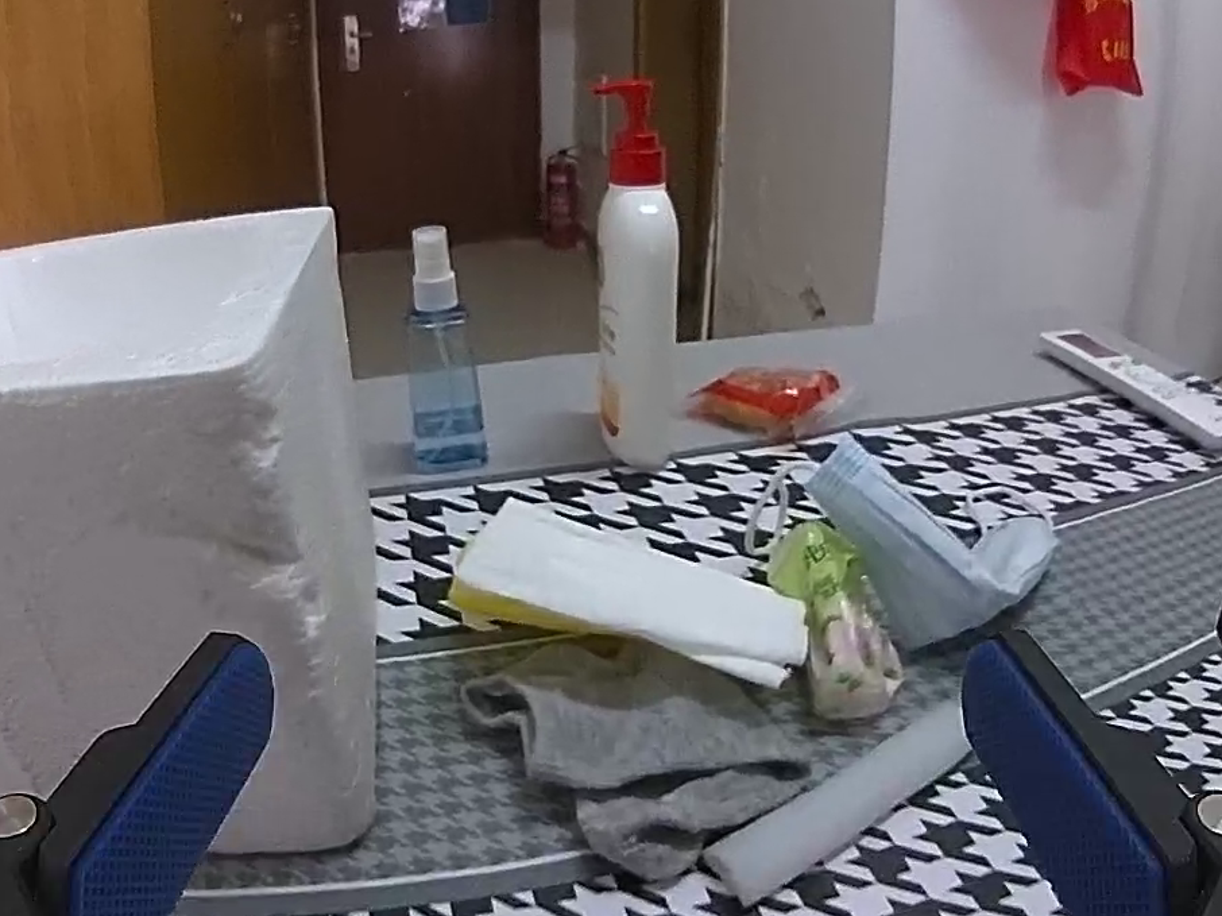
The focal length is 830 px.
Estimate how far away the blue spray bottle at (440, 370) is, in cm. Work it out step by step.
Physical size ~ 13.1 cm
Opposite edges: (424, 226), (452, 470)
Size in pixels = sqrt((452 - 424)**2 + (470 - 226)**2) = 246 px
Distance from the camera = focal length * physical size / size in pixels = 830 * 13.1 / 246 = 44.2 cm
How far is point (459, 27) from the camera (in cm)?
351.6
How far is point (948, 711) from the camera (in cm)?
26.1
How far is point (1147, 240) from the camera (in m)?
1.635
